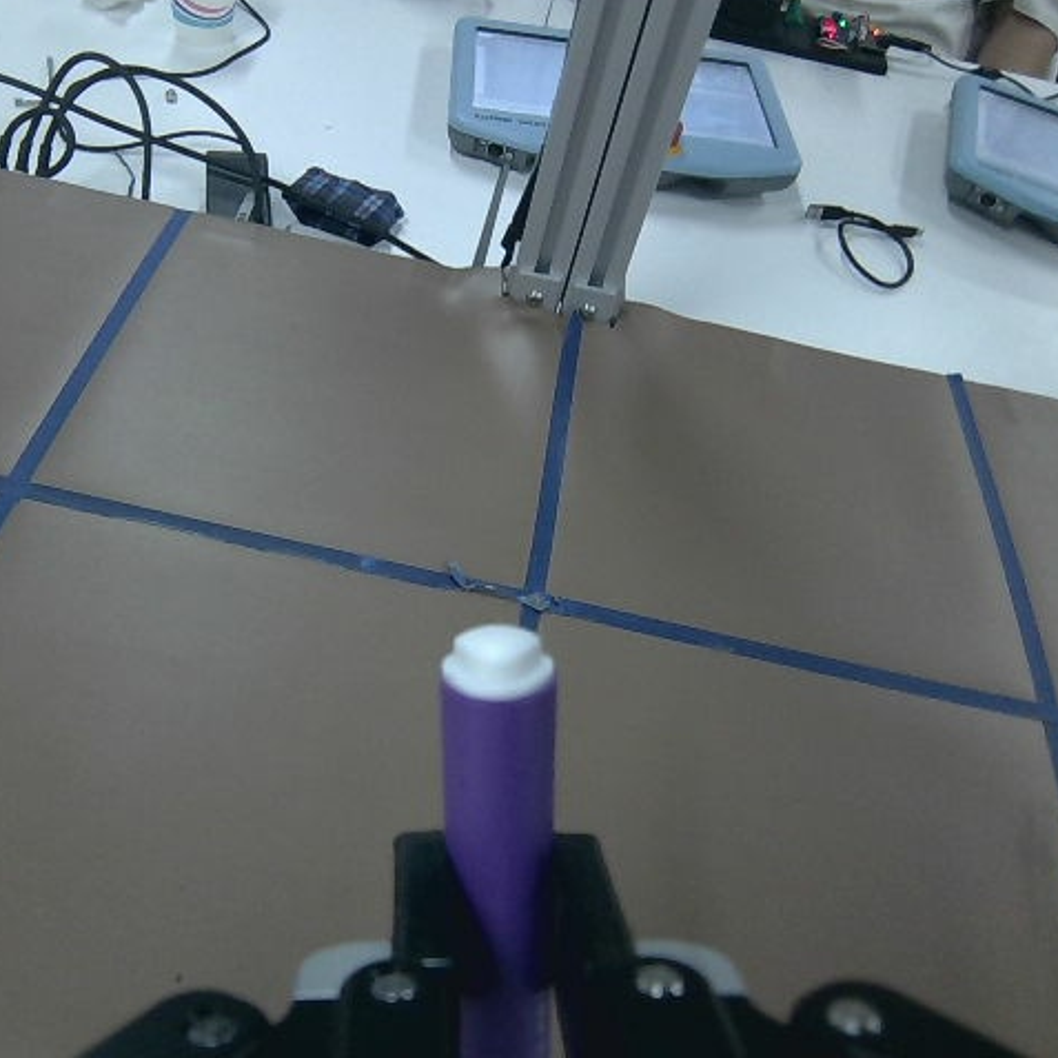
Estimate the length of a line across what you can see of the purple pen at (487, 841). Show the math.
Actual size ≈ 1.4 cm
Edges: (449, 841), (551, 841)
Size in the image = 551 - 449 = 102 px
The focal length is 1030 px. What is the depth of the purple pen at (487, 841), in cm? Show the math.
Depth = focal length · actual size / size in the image = 1030 · 1.4 / 102 = 14.1 cm
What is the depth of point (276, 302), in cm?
58.1
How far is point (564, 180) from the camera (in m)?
0.540
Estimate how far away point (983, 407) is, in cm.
60.3
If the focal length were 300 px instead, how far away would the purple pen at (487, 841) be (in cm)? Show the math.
Depth = focal length · actual size / size in the image = 300 · 1.4 / 102 = 4.1 cm
